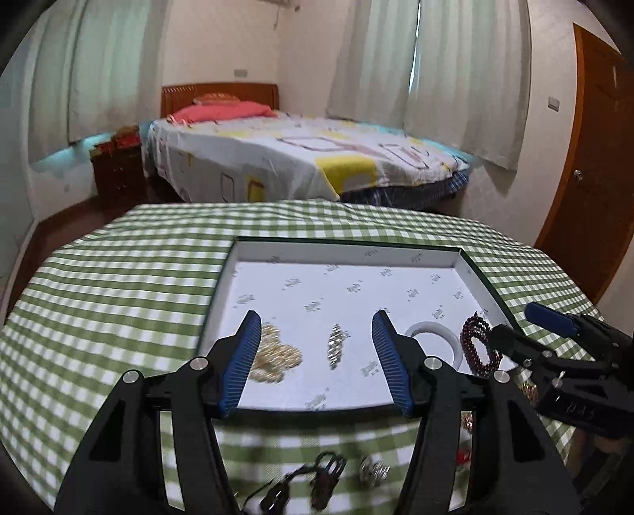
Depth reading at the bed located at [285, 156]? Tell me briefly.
Close to 22.5 inches.
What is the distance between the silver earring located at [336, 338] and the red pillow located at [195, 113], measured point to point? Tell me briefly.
Just about 81.0 inches.
